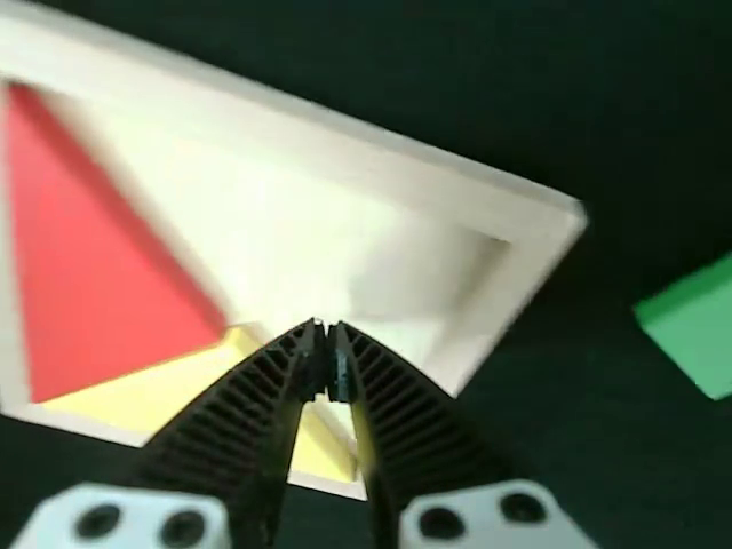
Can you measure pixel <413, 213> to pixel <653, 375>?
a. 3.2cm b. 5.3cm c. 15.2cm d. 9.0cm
d. 9.0cm
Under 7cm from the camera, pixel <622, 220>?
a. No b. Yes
a. No
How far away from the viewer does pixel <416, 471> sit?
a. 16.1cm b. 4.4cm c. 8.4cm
c. 8.4cm
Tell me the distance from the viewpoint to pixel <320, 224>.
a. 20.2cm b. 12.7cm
b. 12.7cm
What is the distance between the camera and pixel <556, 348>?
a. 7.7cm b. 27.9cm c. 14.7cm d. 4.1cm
c. 14.7cm
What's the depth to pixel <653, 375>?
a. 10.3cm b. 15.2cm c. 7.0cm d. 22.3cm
b. 15.2cm
